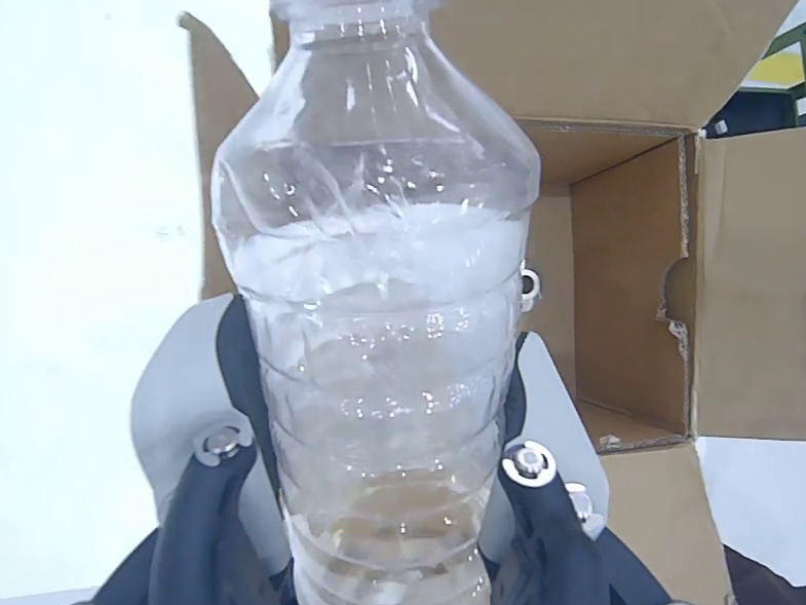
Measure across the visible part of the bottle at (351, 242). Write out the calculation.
Real size ≈ 6.7 cm
Endpoints: (214, 227), (521, 262)
Size in pixels = √((521 - 214)² + (262 - 227)²) = 309 px
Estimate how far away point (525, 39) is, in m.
0.289
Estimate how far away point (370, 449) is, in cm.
11.1
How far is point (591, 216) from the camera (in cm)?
47.8
